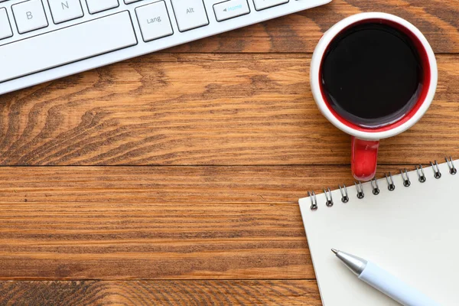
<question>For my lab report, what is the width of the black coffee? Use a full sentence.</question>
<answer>Side to side, the width of the black coffee is about 5.4 cm.</answer>
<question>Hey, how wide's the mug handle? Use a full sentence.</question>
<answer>The span of the mug handle from edge to edge is 1.4 cm.</answer>
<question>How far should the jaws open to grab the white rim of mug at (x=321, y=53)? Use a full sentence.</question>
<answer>To grasp the white rim of mug at (x=321, y=53), the gripper must open about 6.4 cm.</answer>
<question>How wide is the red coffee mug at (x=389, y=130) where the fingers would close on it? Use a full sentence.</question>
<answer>For the red coffee mug at (x=389, y=130), the width is 6.2 cm.</answer>
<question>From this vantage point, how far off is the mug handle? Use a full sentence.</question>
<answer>The range from the camera to the mug handle is 41.8 cm.</answer>
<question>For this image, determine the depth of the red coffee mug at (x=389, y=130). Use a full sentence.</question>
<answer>From the lens, the red coffee mug at (x=389, y=130) is about 40.8 cm away.</answer>
